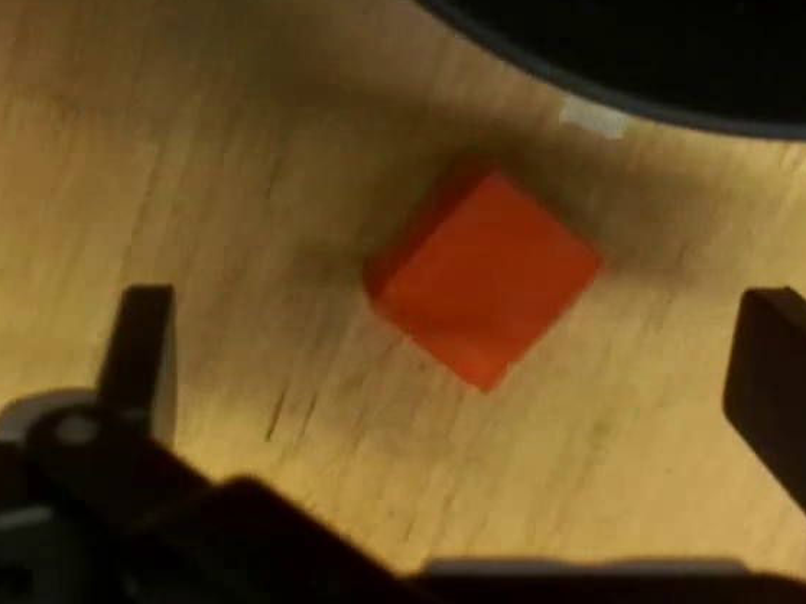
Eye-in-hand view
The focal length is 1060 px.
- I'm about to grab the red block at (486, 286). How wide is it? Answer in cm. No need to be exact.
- 3cm
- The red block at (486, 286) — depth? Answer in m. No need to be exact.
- 0.18m
